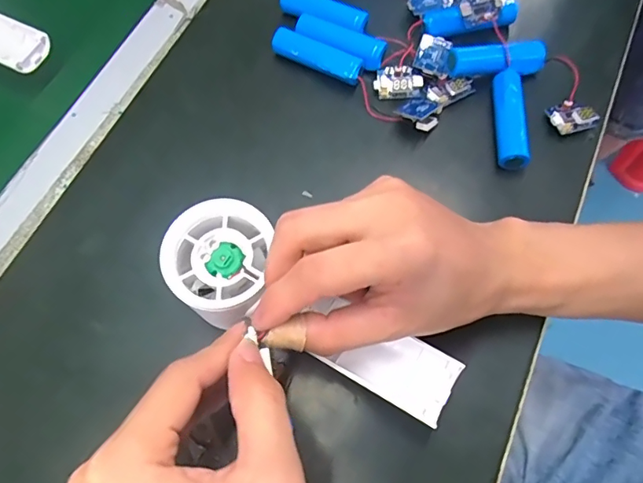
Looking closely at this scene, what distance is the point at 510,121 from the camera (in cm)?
31.4

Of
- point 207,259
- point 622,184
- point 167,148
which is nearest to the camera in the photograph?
point 207,259

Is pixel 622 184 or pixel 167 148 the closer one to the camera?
pixel 167 148

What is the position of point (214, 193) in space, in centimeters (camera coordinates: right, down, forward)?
(-7.0, -3.1, 31.9)

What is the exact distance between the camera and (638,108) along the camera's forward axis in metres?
0.703

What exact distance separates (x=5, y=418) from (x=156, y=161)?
0.173 metres

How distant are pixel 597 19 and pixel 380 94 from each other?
0.177 meters

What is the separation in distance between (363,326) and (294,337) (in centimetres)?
3.2

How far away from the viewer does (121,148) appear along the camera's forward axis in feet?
1.085

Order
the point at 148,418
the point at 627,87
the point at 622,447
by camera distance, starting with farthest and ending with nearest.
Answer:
the point at 627,87
the point at 622,447
the point at 148,418

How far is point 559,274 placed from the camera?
250 mm

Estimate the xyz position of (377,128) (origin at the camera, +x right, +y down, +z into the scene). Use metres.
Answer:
(0.039, -0.078, 0.338)

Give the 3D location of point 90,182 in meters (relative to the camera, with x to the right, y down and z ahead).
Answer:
(-0.151, -0.039, 0.322)

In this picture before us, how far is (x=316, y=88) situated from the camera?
13.75 inches

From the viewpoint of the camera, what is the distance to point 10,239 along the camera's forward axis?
31.1 cm

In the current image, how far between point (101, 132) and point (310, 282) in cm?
22.4

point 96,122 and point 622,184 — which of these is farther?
point 622,184

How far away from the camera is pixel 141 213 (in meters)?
0.314

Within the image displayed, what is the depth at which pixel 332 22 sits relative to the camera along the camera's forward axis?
0.351 m

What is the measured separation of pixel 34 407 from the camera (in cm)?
27.0

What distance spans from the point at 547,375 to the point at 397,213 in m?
0.277

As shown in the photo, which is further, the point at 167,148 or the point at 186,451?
the point at 167,148

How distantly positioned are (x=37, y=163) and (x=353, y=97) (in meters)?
0.219
